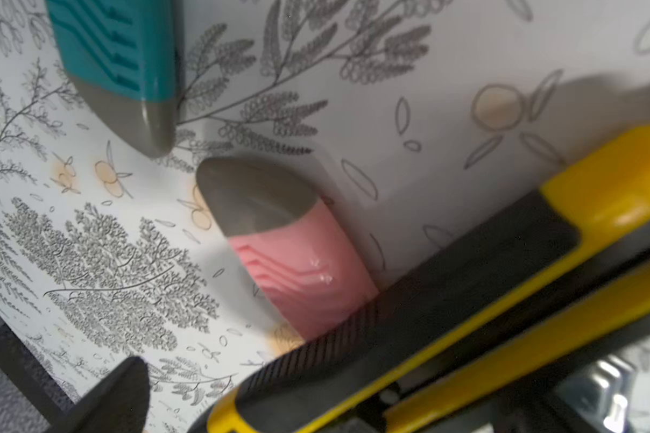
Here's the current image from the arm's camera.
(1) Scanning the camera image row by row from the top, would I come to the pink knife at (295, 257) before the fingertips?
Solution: yes
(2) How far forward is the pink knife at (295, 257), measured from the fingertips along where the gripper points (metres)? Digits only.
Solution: 0.006
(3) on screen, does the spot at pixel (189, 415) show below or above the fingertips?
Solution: below
